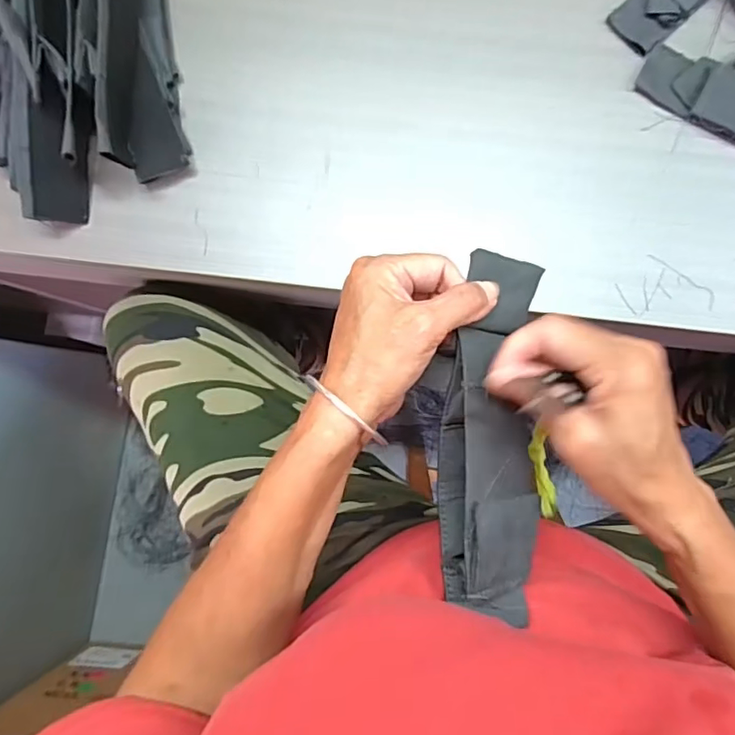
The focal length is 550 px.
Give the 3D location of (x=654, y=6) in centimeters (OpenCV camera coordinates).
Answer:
(23.5, -29.4, 41.3)

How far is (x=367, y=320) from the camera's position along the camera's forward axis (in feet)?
0.90

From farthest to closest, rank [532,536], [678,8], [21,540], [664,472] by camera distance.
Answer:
[21,540], [678,8], [532,536], [664,472]

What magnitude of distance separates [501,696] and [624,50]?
18.45 inches

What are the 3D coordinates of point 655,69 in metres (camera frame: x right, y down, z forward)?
(0.236, -0.244, 0.415)

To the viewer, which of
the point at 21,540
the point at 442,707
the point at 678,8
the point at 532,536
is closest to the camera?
the point at 442,707

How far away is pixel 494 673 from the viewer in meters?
0.24

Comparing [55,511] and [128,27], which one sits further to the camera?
[55,511]

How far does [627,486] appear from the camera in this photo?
0.25 m

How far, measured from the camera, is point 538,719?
0.22 m

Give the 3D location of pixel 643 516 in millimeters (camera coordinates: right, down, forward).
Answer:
(137, 72, 259)

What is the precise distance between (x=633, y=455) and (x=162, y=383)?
381 millimetres

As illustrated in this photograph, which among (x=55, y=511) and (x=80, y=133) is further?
(x=55, y=511)

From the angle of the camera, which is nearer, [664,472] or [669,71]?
[664,472]

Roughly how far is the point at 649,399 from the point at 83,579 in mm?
1197

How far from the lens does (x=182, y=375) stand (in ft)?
1.61

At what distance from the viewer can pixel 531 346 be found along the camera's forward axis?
0.27 metres

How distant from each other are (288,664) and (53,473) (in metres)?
0.97

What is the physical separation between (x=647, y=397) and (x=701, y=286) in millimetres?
226

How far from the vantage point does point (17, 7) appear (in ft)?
1.39

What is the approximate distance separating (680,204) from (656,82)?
0.10 meters

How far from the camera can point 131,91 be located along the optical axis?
447 millimetres

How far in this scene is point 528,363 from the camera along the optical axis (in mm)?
269
